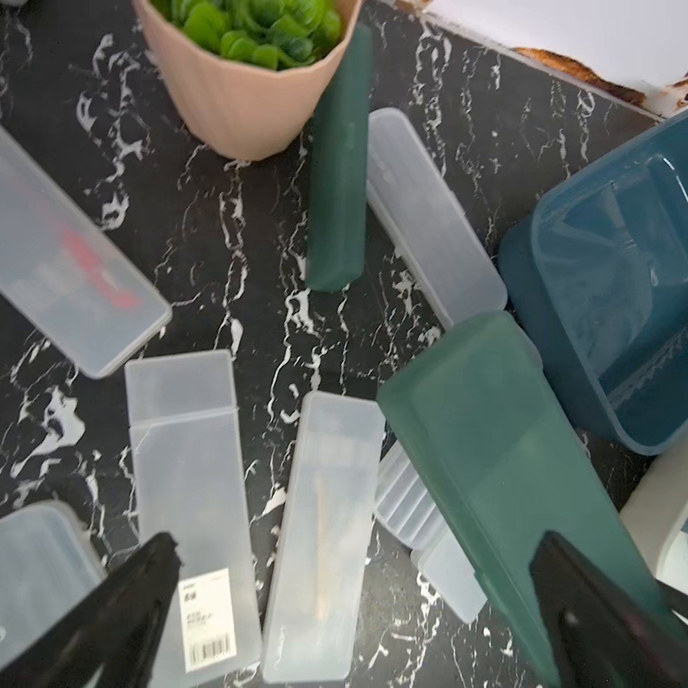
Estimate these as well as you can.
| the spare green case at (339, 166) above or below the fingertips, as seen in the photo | above |
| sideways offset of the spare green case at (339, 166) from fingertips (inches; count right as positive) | -0.6 |
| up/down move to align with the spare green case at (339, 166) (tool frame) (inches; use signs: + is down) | -2.5 |
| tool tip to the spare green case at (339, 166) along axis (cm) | 24.4 |
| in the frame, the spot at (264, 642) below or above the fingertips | below |
